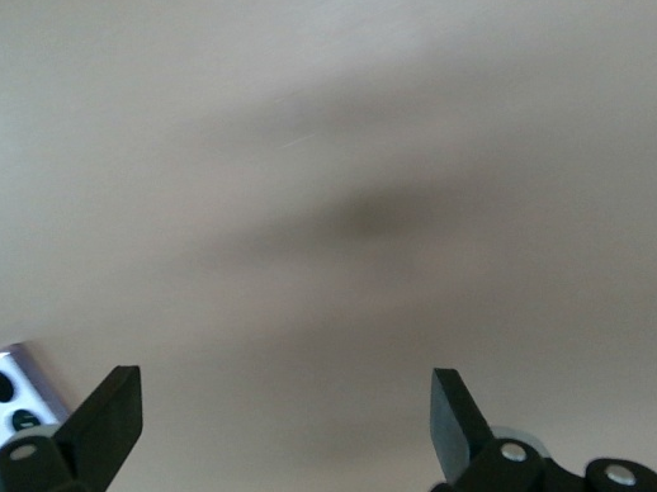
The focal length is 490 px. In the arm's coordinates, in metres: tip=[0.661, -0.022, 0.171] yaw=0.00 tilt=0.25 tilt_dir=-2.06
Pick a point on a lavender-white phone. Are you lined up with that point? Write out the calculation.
Lavender-white phone: pixel (1, 398)
Where the gripper would land: (334, 203)
Gap right in the picture ≈ -0.270 m
Gap up in the picture ≈ -0.166 m
Picture right, in the arm's axes = (cos(yaw), sin(yaw)) = (cos(0.00), sin(0.00)) = (1.000, 0.000)
Picture up, in the arm's axes = (-sin(yaw), cos(yaw)) = (0.000, 1.000)
Move = gap right × picture right + gap up × picture up = -0.270 × (1.000, 0.000) + (-0.166) × (0.000, 1.000) = (-0.270, -0.166) m
Goal = tip + move = (0.661, -0.022) + (-0.270, -0.166) = (0.391, -0.188) m
Distance to move = √((-0.270)² + (-0.166)²) = 0.317 m
Lined up (within 0.02 m)? 0.317 ≥ 0.02, so no
